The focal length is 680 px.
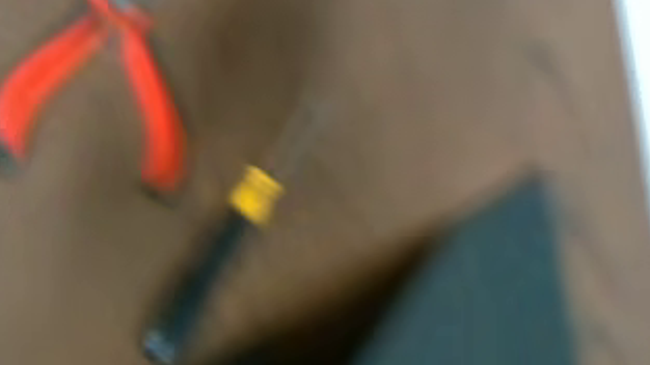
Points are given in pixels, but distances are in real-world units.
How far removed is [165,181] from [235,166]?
37 millimetres

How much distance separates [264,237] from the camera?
33.1 cm

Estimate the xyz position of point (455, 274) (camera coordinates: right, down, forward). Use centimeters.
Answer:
(7.3, 5.3, 39.2)

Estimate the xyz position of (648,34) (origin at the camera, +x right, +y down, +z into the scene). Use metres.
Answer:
(0.219, -0.101, 0.492)

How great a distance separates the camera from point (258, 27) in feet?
1.049

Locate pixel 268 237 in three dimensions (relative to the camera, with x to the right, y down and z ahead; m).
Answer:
(-0.029, 0.027, 0.333)

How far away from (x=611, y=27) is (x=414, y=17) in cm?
17.8

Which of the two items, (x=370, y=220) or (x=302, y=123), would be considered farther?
(x=370, y=220)

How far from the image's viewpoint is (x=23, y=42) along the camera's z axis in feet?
0.844

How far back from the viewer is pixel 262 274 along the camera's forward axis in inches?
13.09

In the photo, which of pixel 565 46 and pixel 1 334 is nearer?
pixel 1 334

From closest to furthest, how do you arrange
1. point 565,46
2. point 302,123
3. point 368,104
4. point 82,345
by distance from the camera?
point 82,345
point 302,123
point 368,104
point 565,46

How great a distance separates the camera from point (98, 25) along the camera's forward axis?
0.274 meters

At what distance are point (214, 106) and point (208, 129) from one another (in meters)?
0.011

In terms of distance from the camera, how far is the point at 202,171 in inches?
12.14

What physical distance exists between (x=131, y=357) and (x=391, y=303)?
12.6 cm

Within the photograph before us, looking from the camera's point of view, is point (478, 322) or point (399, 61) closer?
point (399, 61)

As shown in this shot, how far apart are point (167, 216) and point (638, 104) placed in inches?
14.38

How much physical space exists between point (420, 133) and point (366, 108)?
41 millimetres

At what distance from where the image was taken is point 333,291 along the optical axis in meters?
0.359

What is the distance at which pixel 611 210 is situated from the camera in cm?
50.1

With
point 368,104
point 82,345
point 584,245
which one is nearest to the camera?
point 82,345

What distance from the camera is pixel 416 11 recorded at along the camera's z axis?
0.377 meters
